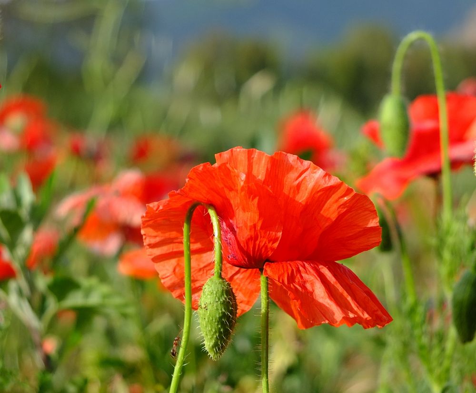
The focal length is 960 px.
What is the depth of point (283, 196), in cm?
23.0
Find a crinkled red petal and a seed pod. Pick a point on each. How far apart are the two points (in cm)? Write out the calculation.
Crinkled red petal: pixel (323, 295), depth ≈ 22.8 cm
Seed pod: pixel (217, 315), depth ≈ 21.8 cm
Offset in the image plane ≈ 2.5 cm
Depth offset = 22.8 − 21.8 = 1.0 cm
Total distance = √(offset in the image plane² + depth offset²) = √(2.5² + 1.0²) = 2.7 cm
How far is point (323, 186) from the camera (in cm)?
22.7
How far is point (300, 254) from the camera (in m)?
0.236
